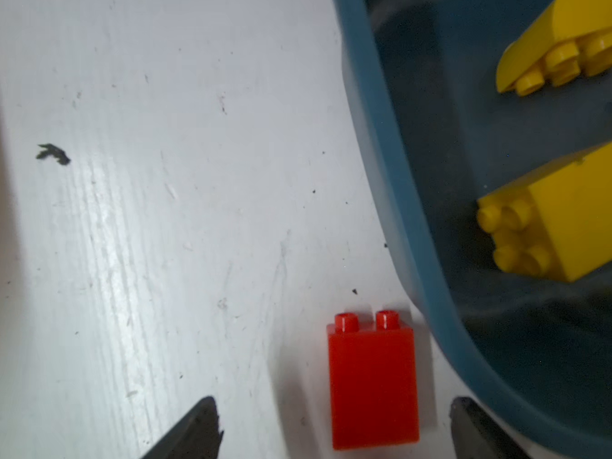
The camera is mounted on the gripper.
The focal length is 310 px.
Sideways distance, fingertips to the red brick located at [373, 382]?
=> 0.7 inches to the right, approximately.
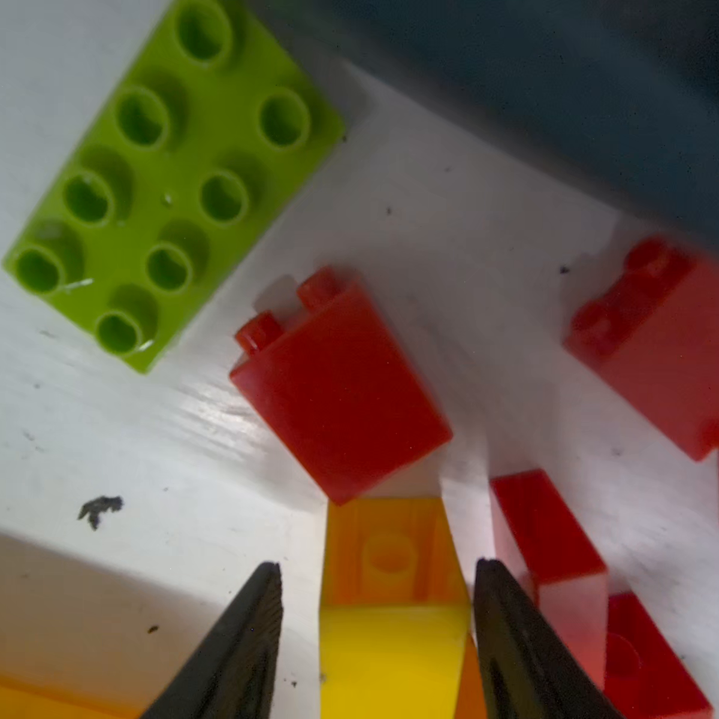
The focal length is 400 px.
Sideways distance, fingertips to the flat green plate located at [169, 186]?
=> 1.5 inches to the left, approximately.
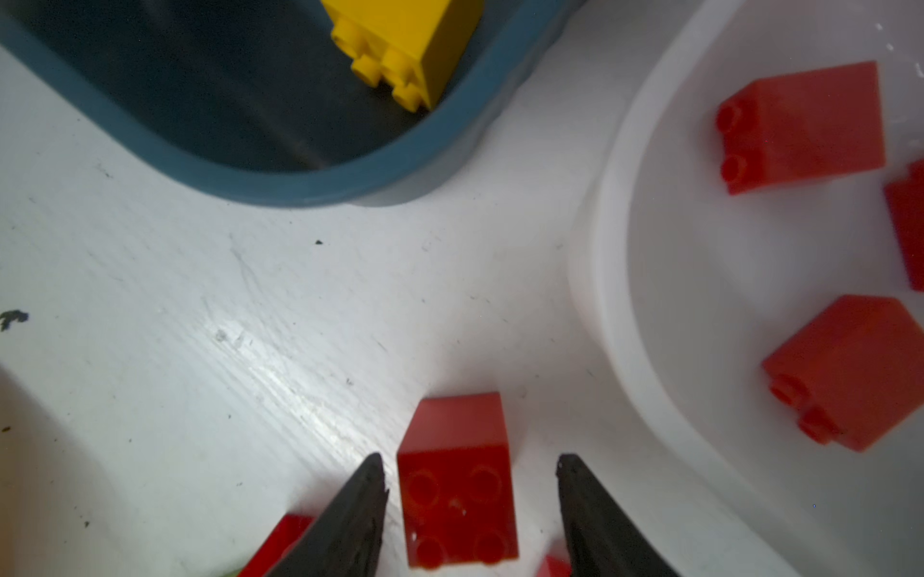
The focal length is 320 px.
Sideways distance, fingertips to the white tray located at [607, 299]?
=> 1.1 inches to the right, approximately.
